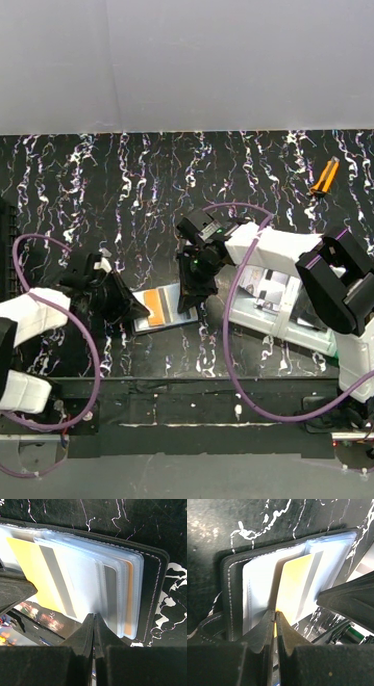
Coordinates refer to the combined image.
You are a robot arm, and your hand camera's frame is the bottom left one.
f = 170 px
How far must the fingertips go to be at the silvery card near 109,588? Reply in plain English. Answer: Something like 4.5 centimetres.
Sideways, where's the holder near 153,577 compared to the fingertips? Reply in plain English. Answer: Close to 3.6 centimetres to the right.
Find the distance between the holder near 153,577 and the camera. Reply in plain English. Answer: Somewhere near 10.0 centimetres.
